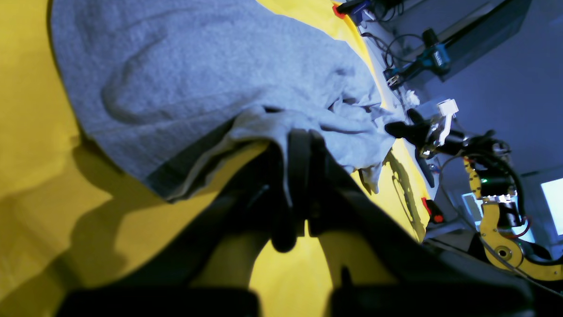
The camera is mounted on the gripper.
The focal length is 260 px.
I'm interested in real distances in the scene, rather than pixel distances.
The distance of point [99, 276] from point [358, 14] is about 84.2 cm.
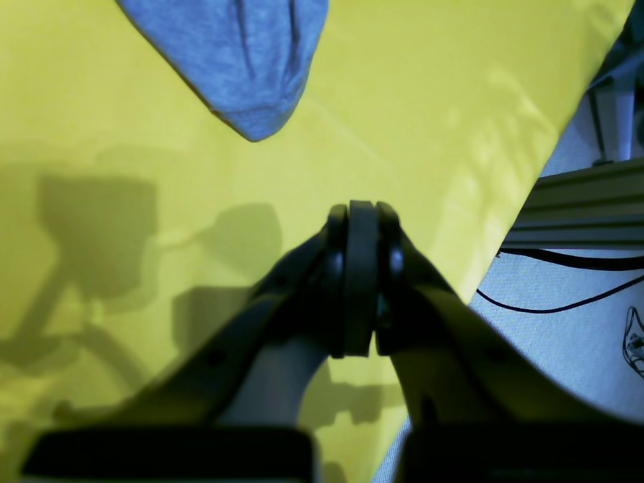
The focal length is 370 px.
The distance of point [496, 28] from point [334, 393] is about 27.2 cm.
